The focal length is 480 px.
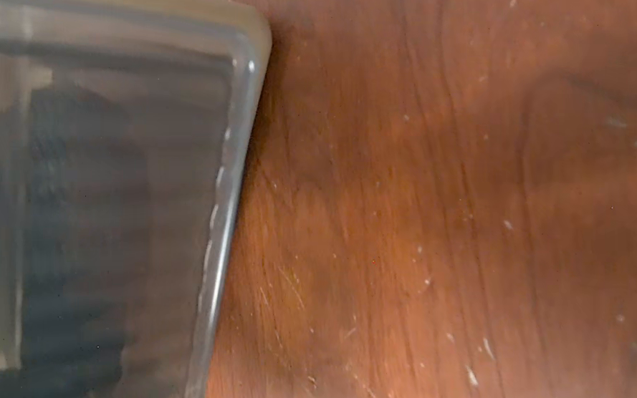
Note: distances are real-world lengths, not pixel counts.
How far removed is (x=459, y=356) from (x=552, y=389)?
2.1 centimetres

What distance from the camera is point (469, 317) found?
0.137 metres

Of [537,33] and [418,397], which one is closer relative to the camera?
[537,33]

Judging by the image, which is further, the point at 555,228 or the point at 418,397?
the point at 418,397

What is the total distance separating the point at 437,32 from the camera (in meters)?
0.141

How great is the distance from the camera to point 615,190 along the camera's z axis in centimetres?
11.4

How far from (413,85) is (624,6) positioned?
4.8cm

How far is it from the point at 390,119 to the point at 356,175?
2.0cm

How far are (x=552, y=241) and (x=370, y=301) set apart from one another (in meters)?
0.055

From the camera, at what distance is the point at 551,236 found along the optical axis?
122mm

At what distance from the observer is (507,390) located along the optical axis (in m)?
0.130

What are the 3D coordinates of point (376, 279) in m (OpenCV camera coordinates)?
(0.016, 0.023, 0.158)

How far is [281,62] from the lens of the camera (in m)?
0.190

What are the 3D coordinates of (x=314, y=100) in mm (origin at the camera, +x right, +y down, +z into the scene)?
(-3, -33, 177)

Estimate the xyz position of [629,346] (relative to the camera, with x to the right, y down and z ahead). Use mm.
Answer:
(57, 27, 113)

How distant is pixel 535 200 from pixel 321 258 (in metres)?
0.072

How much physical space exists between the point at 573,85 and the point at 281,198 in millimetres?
102

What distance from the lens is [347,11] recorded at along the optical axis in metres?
0.164

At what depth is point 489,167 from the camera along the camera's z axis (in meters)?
0.132

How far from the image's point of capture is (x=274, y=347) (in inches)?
7.75
